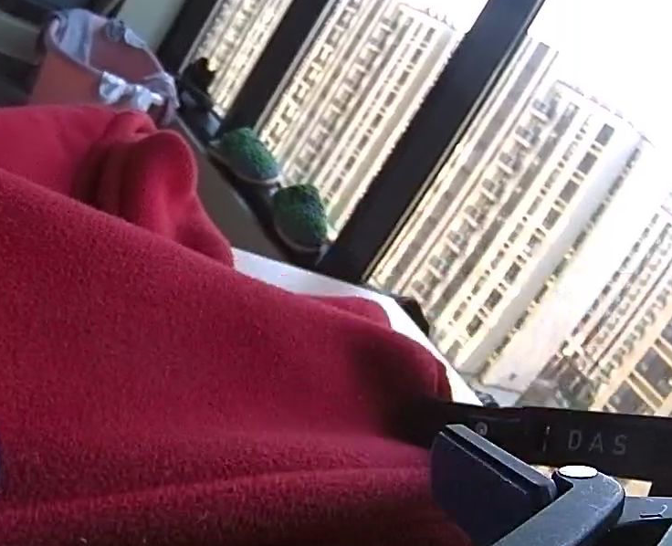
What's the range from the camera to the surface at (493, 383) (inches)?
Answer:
49 in
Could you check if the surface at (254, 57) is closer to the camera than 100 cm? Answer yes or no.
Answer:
no
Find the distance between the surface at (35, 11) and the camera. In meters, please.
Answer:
2.11 m
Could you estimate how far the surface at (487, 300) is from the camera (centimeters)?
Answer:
128 cm
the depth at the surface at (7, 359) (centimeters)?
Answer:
14 cm
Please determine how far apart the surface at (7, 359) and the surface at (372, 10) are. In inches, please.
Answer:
68 in
